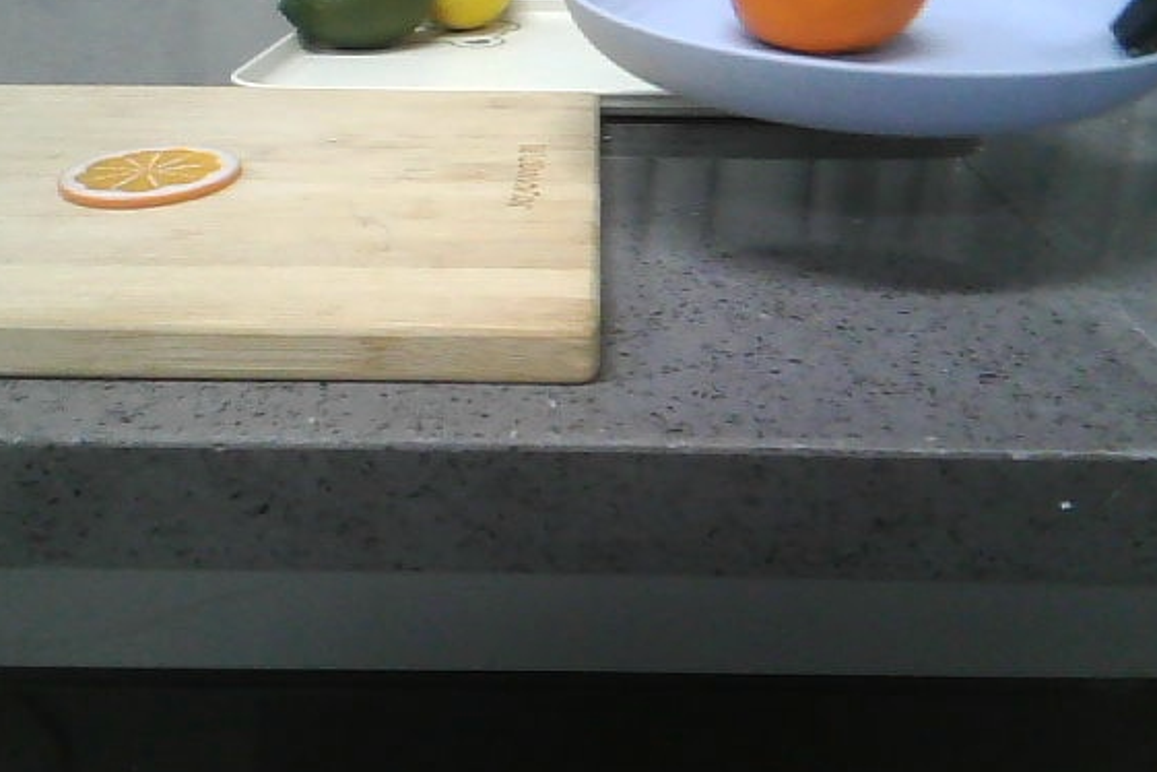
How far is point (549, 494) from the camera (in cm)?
24.8
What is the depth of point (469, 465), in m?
0.245
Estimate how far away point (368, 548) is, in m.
0.255
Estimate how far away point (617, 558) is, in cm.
25.5
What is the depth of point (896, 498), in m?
0.247
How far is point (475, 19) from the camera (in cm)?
65.6
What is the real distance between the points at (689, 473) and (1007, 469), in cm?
7.6
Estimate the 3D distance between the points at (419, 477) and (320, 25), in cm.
41.1
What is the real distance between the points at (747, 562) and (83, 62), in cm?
80.0
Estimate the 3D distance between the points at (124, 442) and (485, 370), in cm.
8.9
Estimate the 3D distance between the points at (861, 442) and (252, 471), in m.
0.147
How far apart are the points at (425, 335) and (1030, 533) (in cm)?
15.8
